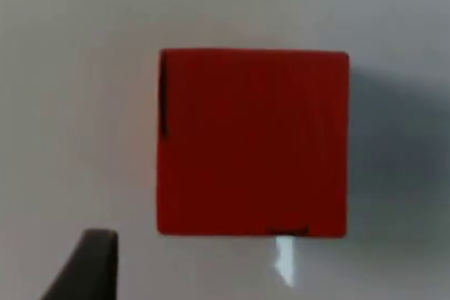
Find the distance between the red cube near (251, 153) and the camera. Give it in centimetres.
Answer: 17.3
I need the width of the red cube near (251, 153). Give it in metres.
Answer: 0.048
